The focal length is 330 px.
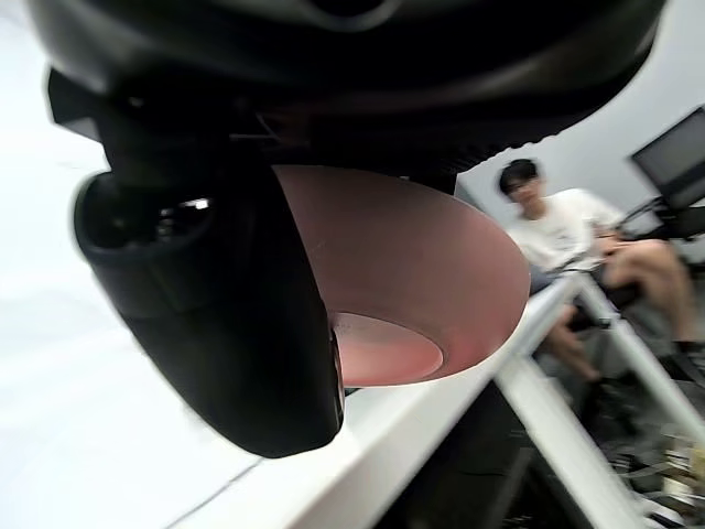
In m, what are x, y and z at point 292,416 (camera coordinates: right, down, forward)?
(-0.014, 0.032, 0.072)

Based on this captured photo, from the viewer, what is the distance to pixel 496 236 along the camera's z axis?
97 mm

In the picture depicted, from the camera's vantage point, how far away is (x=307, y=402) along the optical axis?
0.072 m

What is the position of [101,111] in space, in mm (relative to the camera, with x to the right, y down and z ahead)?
(-37, -22, 48)

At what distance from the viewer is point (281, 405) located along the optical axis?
69 mm

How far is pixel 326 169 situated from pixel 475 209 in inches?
1.66

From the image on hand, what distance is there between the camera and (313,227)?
0.079m

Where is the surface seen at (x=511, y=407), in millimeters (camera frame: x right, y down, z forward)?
(206, 187, 442)

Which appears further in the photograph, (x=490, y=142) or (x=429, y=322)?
(x=429, y=322)

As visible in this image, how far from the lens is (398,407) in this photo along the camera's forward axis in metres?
0.300

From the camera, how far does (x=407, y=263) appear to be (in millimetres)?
87

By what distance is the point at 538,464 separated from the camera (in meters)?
0.419

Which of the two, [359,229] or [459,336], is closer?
[359,229]

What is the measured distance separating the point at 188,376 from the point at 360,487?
0.228 meters

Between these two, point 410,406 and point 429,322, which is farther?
point 410,406

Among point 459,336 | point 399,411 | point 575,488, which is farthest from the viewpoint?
point 575,488

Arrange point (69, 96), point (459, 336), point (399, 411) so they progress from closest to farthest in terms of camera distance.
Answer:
point (69, 96), point (459, 336), point (399, 411)

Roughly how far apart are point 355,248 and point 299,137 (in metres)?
0.031

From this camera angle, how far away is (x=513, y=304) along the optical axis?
0.111 m

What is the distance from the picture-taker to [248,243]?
2.12 inches

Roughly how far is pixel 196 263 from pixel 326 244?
0.118ft

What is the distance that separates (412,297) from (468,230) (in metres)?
0.024

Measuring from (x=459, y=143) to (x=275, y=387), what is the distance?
0.194ft
